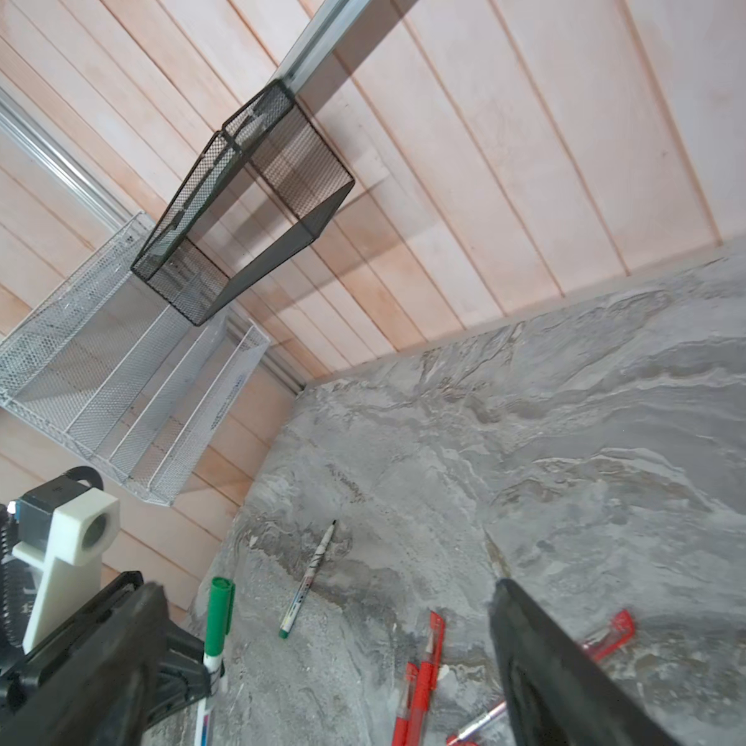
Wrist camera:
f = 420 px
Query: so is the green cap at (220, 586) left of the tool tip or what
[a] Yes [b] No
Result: [a] Yes
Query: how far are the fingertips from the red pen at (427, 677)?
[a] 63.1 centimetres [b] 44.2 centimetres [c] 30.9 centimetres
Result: [c] 30.9 centimetres
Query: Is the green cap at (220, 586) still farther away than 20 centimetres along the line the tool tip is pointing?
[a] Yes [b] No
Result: [b] No
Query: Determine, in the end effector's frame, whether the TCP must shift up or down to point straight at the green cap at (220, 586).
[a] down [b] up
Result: [a] down
